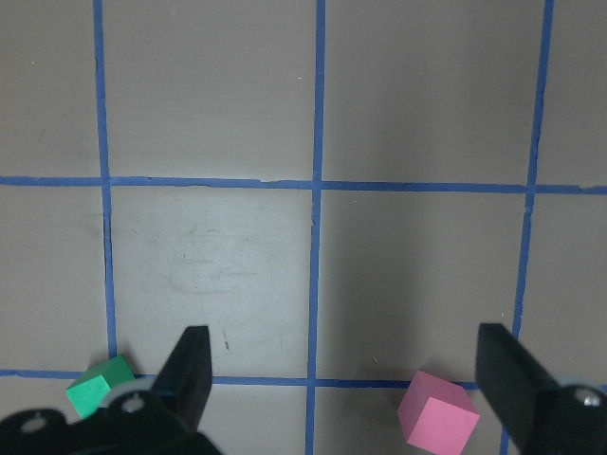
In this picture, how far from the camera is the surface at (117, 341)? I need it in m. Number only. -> 0.526
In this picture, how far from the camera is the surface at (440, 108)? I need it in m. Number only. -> 0.480
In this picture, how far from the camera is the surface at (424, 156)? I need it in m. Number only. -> 0.488
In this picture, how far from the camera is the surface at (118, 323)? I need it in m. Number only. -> 0.522
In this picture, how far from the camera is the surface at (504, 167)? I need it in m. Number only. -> 0.490
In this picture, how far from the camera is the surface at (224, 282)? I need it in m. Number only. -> 0.513
